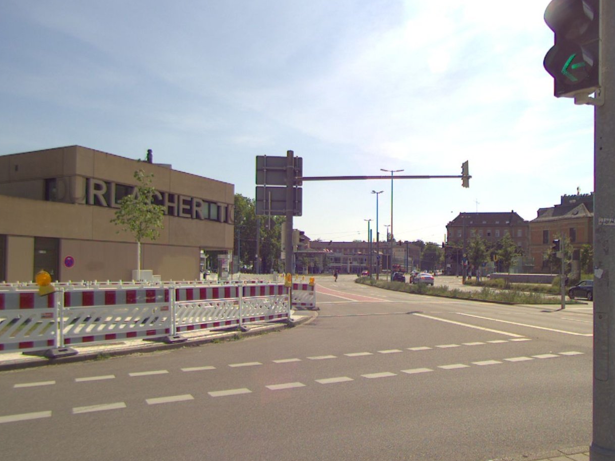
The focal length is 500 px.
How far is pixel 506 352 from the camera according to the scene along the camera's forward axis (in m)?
8.44

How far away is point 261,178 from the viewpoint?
20.6m

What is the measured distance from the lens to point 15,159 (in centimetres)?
2918

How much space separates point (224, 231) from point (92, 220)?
10818 mm

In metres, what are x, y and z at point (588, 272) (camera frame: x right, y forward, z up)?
(1.72, 2.90, -0.24)

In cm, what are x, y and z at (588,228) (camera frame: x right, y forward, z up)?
(175, 294, 1)

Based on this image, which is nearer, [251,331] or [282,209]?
[251,331]

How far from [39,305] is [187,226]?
2556 centimetres

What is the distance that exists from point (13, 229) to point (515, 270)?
68.5 meters

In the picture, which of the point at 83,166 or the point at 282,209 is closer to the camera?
the point at 282,209

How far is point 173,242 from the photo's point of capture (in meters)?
32.7

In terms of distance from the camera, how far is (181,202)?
33348 millimetres

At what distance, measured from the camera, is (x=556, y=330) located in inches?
457

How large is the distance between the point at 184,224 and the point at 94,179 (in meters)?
6.93

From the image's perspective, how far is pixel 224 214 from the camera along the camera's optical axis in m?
37.3

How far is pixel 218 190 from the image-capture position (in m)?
36.7

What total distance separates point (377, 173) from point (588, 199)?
715 inches

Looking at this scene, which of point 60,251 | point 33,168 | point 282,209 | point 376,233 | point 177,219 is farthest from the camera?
point 376,233

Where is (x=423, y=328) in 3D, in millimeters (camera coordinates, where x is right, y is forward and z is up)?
(2840, 11798, -2305)

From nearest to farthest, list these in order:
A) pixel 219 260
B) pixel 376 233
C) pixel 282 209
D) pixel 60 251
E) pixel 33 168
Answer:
pixel 282 209 < pixel 60 251 < pixel 33 168 < pixel 219 260 < pixel 376 233

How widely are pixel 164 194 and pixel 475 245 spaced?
4850cm

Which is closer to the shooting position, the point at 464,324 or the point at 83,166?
the point at 464,324

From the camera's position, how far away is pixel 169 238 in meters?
32.4
